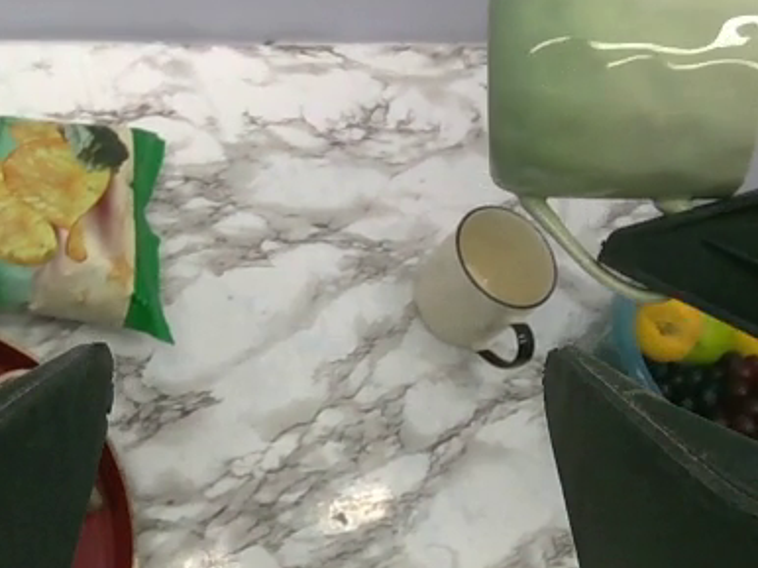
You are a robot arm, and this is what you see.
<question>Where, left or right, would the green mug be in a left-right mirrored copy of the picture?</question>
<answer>left</answer>
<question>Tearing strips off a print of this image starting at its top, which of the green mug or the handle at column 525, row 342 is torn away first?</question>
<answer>the green mug</answer>
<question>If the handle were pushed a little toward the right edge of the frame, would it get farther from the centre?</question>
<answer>yes</answer>
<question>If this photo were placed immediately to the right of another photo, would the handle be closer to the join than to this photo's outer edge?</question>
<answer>no</answer>
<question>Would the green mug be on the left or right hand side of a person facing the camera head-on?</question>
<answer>left</answer>
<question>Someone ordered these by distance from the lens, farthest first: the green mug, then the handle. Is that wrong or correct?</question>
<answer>wrong</answer>
